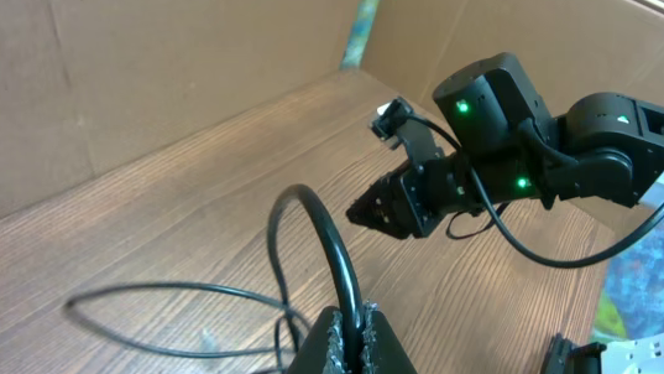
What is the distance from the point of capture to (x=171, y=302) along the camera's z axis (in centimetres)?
56.9

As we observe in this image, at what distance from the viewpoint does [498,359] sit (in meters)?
0.614

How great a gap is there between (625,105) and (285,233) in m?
0.520

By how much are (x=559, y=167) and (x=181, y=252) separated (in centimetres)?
53.3

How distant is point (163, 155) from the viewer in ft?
2.472

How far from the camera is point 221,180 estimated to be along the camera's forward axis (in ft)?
2.440

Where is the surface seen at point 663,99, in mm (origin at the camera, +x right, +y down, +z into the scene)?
(650, -171, 738)

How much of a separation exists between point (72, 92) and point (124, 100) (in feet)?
0.260

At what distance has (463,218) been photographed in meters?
0.816

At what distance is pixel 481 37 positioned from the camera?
0.902 meters

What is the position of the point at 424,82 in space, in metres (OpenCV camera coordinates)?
(0.245, -0.275, 1.044)

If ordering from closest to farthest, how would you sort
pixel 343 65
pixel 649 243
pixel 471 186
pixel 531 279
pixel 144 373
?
pixel 471 186 → pixel 144 373 → pixel 531 279 → pixel 649 243 → pixel 343 65

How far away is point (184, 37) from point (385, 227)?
0.474m

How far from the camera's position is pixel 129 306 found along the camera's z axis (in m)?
0.553

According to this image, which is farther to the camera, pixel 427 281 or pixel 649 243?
pixel 649 243

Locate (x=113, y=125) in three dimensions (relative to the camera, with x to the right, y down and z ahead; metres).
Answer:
(-0.345, -0.097, 0.656)

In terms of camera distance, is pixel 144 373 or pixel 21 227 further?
pixel 21 227

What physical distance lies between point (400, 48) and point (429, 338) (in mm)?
740

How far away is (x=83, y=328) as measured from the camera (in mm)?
523

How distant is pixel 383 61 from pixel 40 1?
79.0cm

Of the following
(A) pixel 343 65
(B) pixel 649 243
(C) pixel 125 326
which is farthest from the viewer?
(A) pixel 343 65

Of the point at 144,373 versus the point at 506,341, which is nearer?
the point at 144,373

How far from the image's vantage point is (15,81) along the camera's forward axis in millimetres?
515
